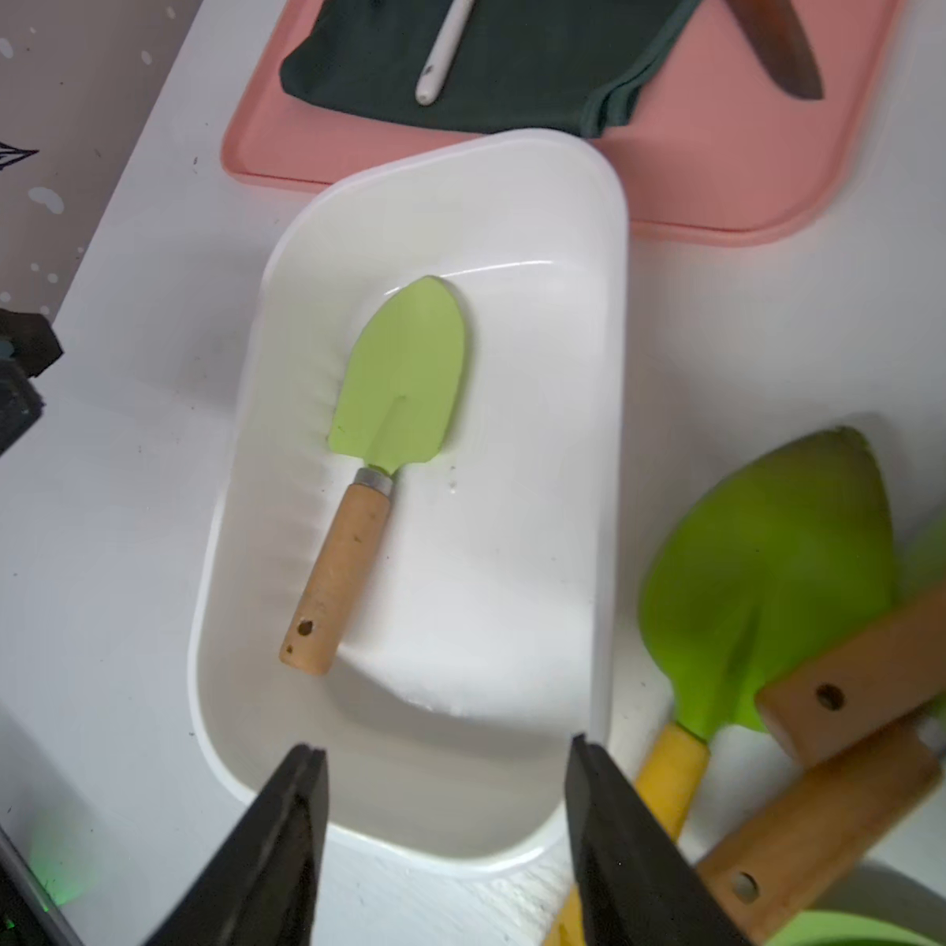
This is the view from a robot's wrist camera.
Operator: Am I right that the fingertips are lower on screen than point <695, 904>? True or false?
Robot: false
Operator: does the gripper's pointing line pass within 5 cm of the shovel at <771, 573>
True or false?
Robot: false
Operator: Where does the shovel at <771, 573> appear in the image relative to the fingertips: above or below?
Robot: above
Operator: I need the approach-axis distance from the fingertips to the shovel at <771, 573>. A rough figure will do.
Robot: 9 cm
